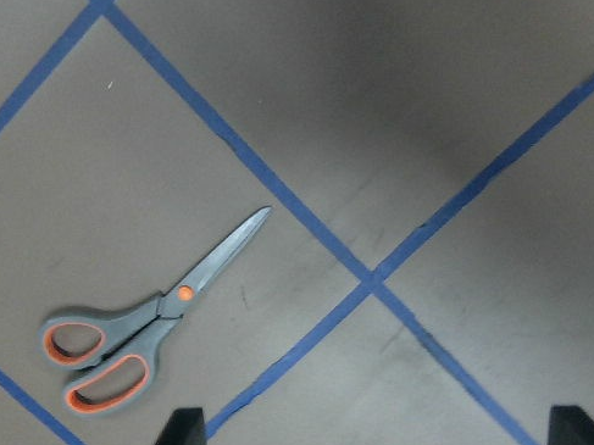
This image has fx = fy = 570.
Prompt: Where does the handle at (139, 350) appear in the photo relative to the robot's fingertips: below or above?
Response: Above

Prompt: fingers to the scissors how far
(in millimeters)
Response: 279 mm

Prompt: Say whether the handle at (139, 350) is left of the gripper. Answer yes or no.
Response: Yes

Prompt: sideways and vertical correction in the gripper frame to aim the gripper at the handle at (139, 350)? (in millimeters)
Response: 150 mm left and 59 mm down

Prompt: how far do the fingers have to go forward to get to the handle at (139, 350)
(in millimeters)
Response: 218 mm

